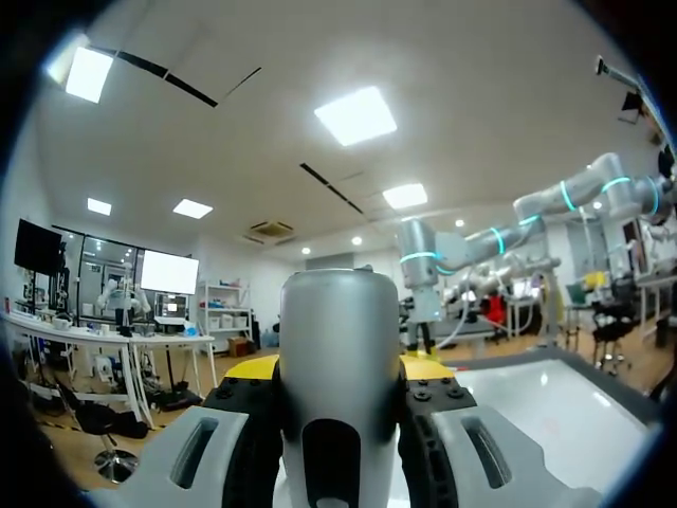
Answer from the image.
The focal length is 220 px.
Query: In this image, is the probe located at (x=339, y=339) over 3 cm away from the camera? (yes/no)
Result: Yes
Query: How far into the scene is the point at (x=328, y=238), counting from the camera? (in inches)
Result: 195.9
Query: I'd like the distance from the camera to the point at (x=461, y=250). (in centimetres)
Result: 55.2
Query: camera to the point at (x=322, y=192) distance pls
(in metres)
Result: 3.136
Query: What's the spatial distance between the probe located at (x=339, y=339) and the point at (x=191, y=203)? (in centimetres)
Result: 383.6
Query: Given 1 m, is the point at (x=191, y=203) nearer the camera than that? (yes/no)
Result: No
